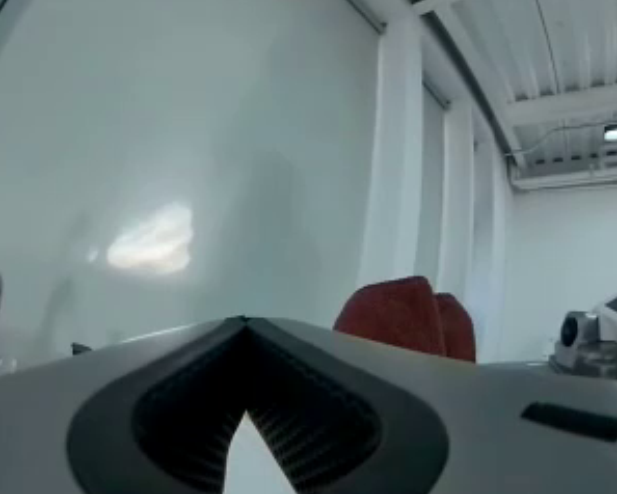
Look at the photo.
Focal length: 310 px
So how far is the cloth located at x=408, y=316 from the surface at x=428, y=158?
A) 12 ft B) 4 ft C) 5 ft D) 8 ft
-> D
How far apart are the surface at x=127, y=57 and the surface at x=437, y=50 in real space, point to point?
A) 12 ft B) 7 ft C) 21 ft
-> B
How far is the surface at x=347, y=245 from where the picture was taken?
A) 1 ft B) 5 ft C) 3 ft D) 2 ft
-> B
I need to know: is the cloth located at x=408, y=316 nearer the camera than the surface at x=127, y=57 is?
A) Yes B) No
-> A
